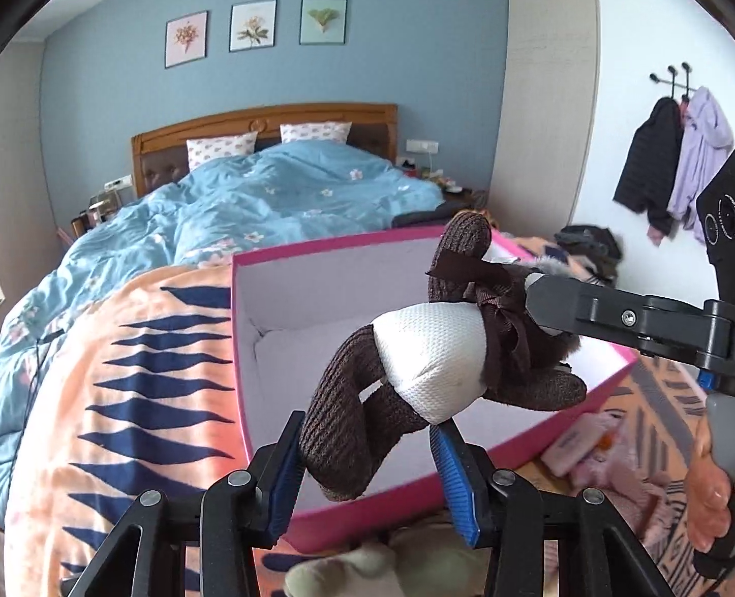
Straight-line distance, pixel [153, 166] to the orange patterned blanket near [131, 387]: 79 inches.
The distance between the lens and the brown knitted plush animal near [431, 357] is 4 inches.
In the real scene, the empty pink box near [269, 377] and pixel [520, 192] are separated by 87 inches, point to point.
